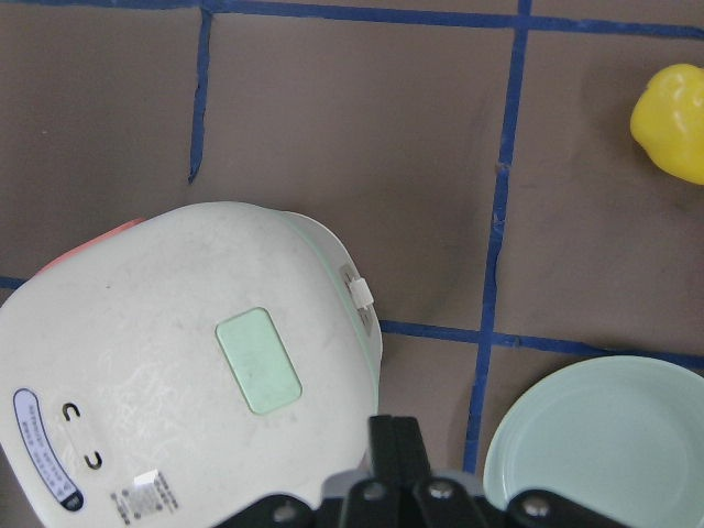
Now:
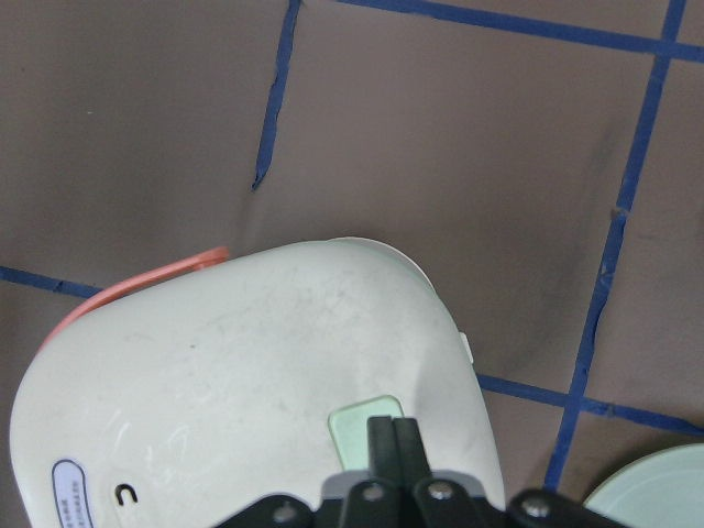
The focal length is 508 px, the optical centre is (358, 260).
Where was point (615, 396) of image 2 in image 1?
[520, 328]
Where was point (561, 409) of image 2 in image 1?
[476, 345]
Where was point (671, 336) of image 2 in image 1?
[561, 269]
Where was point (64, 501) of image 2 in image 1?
[24, 422]
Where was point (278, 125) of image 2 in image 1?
[205, 126]
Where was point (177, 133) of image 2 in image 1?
[120, 142]
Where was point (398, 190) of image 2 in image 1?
[313, 170]
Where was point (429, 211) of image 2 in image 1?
[341, 185]
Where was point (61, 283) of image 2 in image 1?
hidden
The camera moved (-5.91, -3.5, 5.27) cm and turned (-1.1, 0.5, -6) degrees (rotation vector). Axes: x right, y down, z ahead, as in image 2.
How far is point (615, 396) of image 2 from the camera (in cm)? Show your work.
Match in image 1: (520, 328)
Lens distortion: small
Corrected for the turn = (520, 328) rotated by (1.1, -0.5, 6) degrees = (507, 334)
Shift in x = 507 - 615 = -108 px
Pixels from centre = 507 - 358 = 149 px
Depth = (focal length × move right - pixels from centre × move ahead) / shift = (508 × (-5.91) - 149 × 5.27) / (-108) = (-3002.28 - 785.23) / (-108) = -3787.51 / (-108) = 35.1 cm
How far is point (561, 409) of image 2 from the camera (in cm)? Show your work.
Match in image 1: (476, 345)
Lens distortion: small
Corrected for the turn = (476, 345) rotated by (1.1, -0.5, 6) degrees = (462, 346)
Shift in x = 462 - 561 = -99 px
Pixels from centre = 462 - 358 = 104 px
Depth = (focal length × move right - pixels from centre × move ahead) / shift = (508 × (-5.91) - 104 × 5.27) / (-99) = (-3002.28 - 548.08) / (-99) = -3550.36 / (-99) = 35.9 cm
